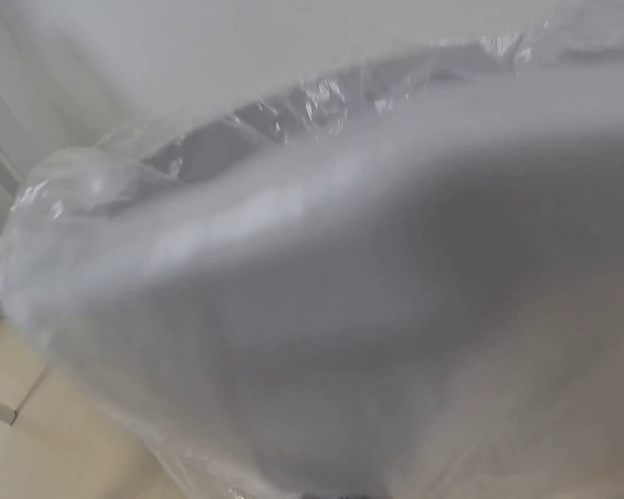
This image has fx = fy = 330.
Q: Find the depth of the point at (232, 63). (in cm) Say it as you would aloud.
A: Fifty-one centimetres.
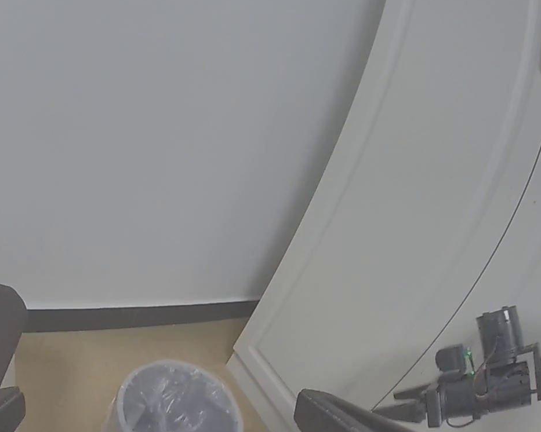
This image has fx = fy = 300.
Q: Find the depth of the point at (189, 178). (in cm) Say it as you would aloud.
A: Seventy-five centimetres.
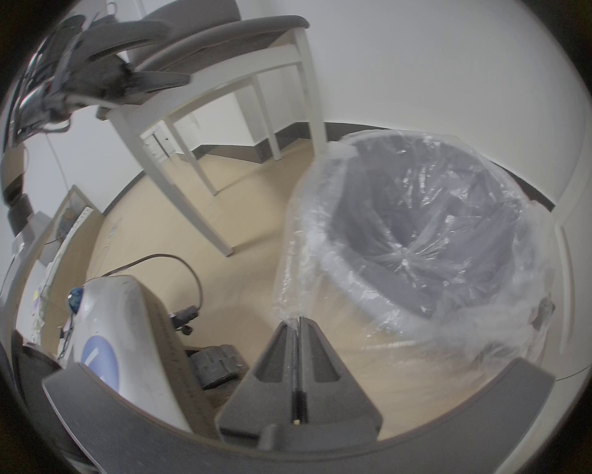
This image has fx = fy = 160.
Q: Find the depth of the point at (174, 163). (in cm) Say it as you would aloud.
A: One hundred forty-five centimetres.
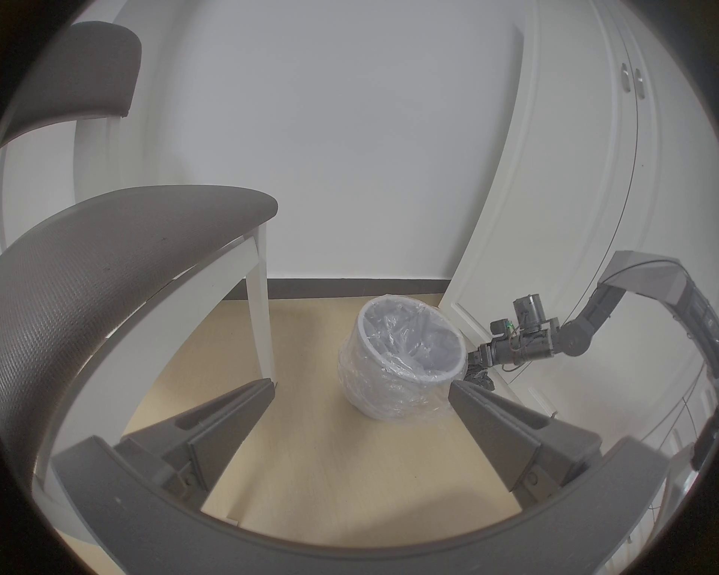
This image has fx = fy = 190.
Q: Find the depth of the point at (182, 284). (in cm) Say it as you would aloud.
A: Twelve centimetres.
